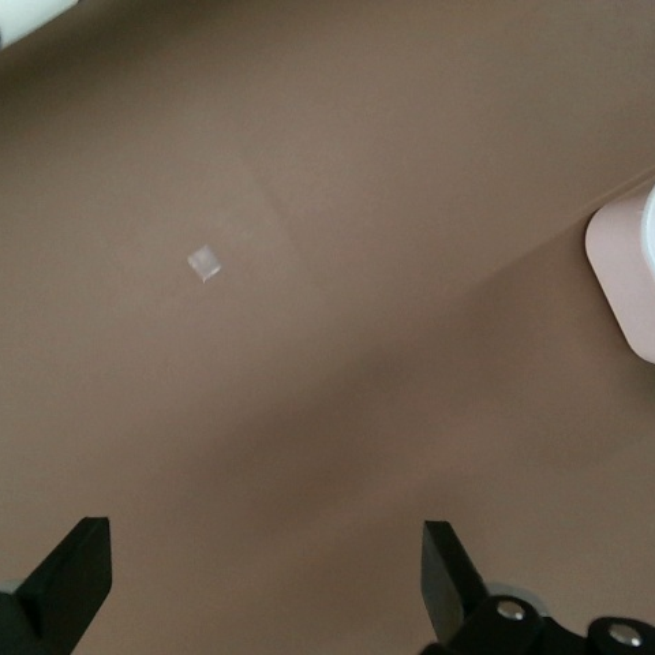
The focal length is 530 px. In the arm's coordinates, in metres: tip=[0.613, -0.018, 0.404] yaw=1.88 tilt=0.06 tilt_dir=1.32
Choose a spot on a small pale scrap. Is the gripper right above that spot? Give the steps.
Small pale scrap: at (204, 262)
Spot straight below the gripper: (272, 345)
Gap right in the picture: about -0.069 m
Gap up in the picture: about 0.090 m
Picture right, in the arm's axes = (cos(yaw), sin(yaw)) = (cos(1.88), sin(1.88)) = (-0.304, 0.953)
Picture up, in the arm's axes = (-sin(yaw), cos(yaw)) = (-0.953, -0.304)
Move = gap right * picture right + gap up * picture up = -0.069 * (-0.304, 0.953) + 0.090 * (-0.953, -0.304) = (-0.065, -0.093) m
Target = tip + move = (0.613, -0.018) + (-0.065, -0.093) = (0.548, -0.111) m
Length of the move = sqrt((-0.065)^2 + (-0.093)^2) = 0.113 m
Lined up (within 0.02 m)? 0.113 >= 0.02, so no
